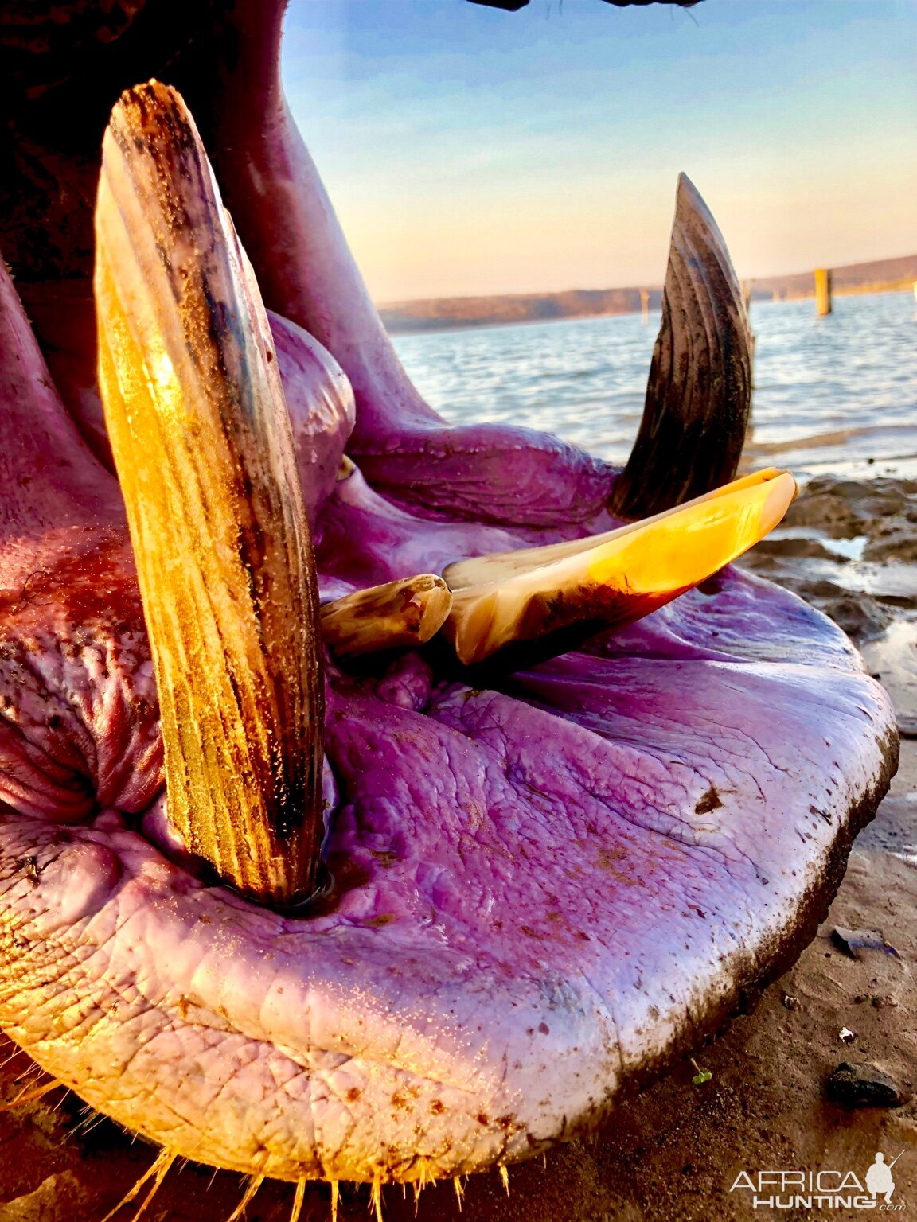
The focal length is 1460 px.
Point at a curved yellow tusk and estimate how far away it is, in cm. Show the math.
Location: (609, 569)
Edge pixels: (442, 629), (795, 495)
Span in pixels = √((795 - 442)² + (629 - 495)²) = 378 px
Physical span ≈ 14.0 cm
Depth = focal length · physical span / span in pixels = 1460 · 14.0 / 378 = 54.1 cm
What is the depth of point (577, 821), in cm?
52.7
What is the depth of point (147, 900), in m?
0.465
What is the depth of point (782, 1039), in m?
0.593
